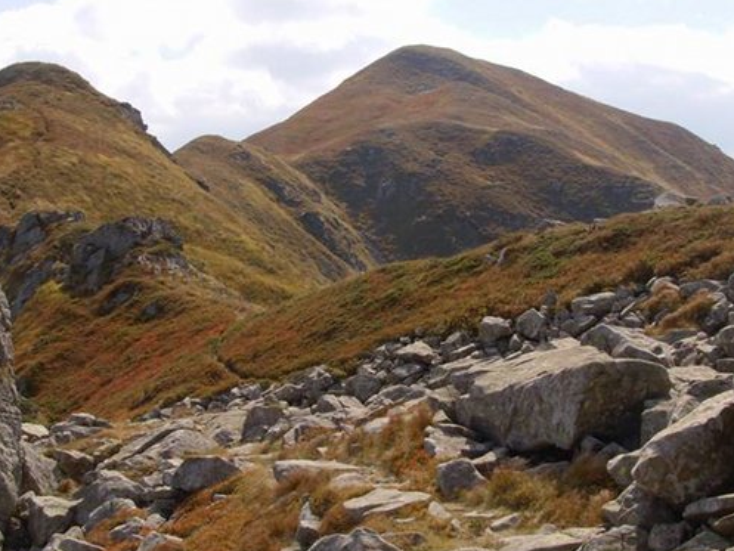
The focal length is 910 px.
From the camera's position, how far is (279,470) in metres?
20.5

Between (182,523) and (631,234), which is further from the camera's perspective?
(631,234)

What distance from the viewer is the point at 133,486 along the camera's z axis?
24078 millimetres

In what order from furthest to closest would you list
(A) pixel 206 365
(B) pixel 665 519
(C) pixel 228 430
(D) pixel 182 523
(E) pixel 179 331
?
(E) pixel 179 331, (A) pixel 206 365, (C) pixel 228 430, (D) pixel 182 523, (B) pixel 665 519

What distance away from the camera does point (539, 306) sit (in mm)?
32641

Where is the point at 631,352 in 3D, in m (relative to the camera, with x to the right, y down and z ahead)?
(5.14, 1.49, 17.88)

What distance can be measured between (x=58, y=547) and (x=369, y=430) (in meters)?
7.87

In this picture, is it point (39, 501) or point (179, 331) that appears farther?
point (179, 331)

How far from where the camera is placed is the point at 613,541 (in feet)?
39.5

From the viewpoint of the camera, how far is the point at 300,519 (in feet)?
56.7

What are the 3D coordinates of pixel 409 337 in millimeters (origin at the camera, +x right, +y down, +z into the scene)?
(1827, 2653, 39075)

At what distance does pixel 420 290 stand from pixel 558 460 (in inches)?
1235

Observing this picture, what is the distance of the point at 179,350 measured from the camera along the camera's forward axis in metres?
63.2

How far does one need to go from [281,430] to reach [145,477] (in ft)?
14.8

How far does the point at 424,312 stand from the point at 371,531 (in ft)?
94.4

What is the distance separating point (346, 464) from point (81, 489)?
393 inches

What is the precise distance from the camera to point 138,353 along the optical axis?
68.2m

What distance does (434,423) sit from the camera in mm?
20336

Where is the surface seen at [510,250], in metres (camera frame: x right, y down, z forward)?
(7.10, -1.25, 45.30)

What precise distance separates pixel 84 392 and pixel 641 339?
53.0 meters

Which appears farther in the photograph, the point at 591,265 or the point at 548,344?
the point at 591,265

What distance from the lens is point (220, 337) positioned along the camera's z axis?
2384 inches

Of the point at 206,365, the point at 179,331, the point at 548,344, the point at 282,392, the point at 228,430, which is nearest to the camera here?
the point at 548,344
